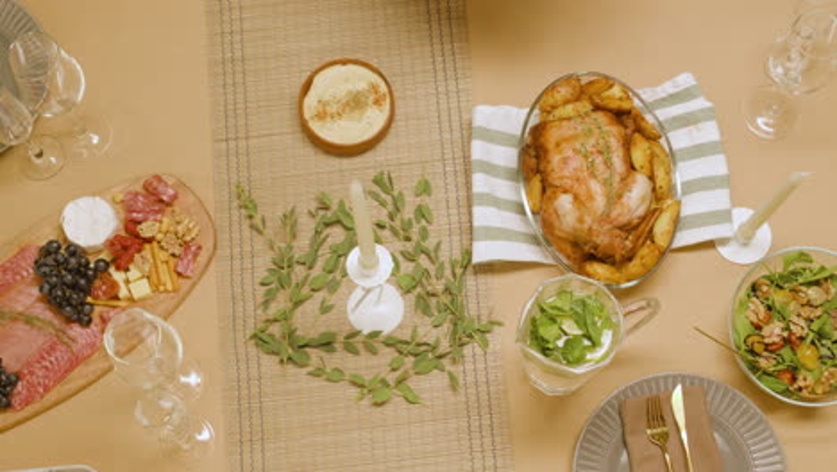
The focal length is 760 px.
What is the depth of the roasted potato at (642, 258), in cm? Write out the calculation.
Endpoints: (658, 246), (626, 279)
True size ≈ 7.0 cm
Size in the image = √((658 - 626)² + (279 - 246)²) = 46 px
Depth = focal length · true size / size in the image = 760 · 7.0 / 46 = 115.7 cm
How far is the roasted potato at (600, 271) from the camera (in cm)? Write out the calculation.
Endpoints: (582, 266), (623, 279)
True size ≈ 6.5 cm
Size in the image = √((623 - 582)² + (279 - 266)²) = 43 px
Depth = focal length · true size / size in the image = 760 · 6.5 / 43 = 114.9 cm
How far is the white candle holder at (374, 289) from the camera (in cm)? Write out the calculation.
Endpoints: (376, 244), (376, 332)
True size ≈ 14.0 cm
Size in the image = 332 - 244 = 88 px
Depth = focal length · true size / size in the image = 760 · 14.0 / 88 = 120.9 cm
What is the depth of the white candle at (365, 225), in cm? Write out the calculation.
Endpoints: (357, 180), (369, 270)
True size ≈ 12.0 cm
Size in the image = √((369 - 357)² + (270 - 180)²) = 91 px
Depth = focal length · true size / size in the image = 760 · 12.0 / 91 = 100.2 cm
